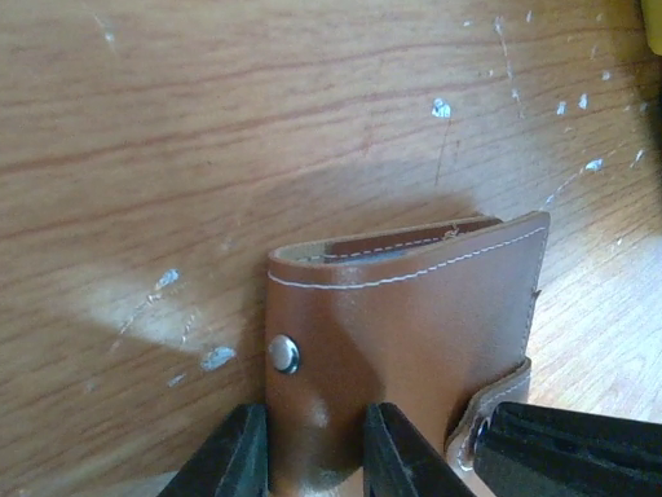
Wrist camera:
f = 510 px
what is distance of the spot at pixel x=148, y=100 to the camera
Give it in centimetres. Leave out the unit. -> 6.8
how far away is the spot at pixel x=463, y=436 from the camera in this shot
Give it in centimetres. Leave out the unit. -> 11.6
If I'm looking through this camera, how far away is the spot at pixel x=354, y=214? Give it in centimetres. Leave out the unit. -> 10.0
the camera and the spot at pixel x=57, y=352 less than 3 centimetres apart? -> No.
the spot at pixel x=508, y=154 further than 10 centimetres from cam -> Yes.
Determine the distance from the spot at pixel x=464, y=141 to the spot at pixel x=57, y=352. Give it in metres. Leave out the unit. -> 0.093
